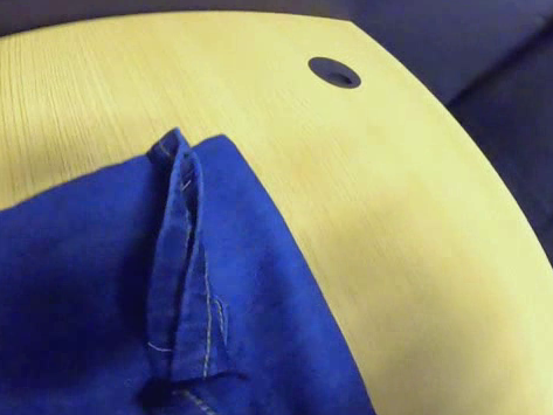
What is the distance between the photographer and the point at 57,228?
145 millimetres

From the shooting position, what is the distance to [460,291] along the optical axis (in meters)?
0.22

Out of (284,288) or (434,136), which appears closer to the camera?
(284,288)

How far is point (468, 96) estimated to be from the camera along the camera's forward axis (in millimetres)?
591

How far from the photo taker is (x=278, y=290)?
161 millimetres

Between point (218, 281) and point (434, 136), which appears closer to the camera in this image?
point (218, 281)

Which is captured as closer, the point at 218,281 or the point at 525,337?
the point at 218,281

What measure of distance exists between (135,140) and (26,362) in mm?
145

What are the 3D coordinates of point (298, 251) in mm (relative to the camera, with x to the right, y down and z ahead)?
(11, 24, 178)

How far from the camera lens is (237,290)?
0.510ft

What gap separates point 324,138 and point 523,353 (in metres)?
0.23

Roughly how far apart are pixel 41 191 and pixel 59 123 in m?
0.06

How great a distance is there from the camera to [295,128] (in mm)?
247

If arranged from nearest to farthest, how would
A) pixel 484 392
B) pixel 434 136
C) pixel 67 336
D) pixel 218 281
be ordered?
pixel 67 336
pixel 218 281
pixel 484 392
pixel 434 136

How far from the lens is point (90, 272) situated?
5.45 inches

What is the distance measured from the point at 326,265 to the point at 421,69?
464 millimetres

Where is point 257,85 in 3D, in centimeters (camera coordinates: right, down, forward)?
(-1.1, -10.2, 26.2)

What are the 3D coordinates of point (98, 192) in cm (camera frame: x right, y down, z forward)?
(-8.2, -1.1, 16.1)

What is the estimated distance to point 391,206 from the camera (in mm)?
236

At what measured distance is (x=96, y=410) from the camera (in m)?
0.10

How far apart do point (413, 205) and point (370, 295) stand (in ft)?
0.29

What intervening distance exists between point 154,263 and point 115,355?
0.05 m

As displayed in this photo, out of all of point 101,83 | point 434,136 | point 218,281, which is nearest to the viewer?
point 218,281
